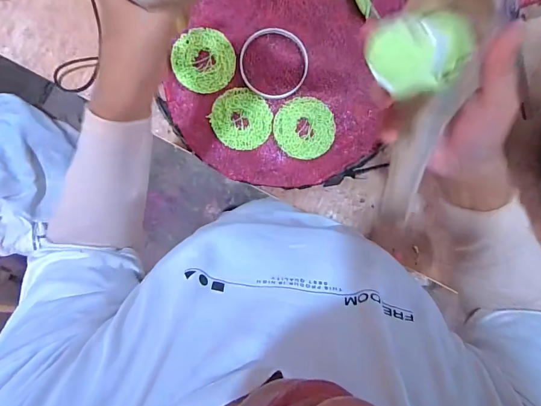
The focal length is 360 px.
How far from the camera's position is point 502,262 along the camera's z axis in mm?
330

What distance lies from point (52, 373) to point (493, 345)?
1.039 feet

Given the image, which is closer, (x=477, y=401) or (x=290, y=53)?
(x=477, y=401)

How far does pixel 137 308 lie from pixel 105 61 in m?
0.190

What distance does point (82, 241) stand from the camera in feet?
1.126

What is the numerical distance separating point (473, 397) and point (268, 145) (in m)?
0.350

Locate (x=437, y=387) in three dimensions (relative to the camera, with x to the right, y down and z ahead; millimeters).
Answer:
(108, 119, 230)

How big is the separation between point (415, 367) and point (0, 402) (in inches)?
10.19

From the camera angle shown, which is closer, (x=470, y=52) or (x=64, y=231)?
(x=470, y=52)

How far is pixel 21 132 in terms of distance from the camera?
3.451 feet

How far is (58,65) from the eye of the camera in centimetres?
47.0

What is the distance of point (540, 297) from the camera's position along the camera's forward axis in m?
0.331

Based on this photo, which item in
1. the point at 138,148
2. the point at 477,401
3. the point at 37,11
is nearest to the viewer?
the point at 477,401

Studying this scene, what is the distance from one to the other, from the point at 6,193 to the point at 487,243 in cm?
120.0

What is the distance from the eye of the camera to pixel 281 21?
478 mm

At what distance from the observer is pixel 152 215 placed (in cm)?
139.3

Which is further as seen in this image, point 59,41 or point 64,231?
point 59,41

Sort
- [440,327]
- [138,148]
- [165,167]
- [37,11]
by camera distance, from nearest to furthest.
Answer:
[440,327] < [138,148] < [37,11] < [165,167]

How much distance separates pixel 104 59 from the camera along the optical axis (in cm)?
27.0

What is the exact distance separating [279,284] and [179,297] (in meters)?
0.084

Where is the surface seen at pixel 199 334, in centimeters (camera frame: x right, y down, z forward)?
(-5.1, 9.4, 25.7)

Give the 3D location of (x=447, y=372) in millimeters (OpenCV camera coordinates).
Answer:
(119, 114, 240)

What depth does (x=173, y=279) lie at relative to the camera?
0.968ft
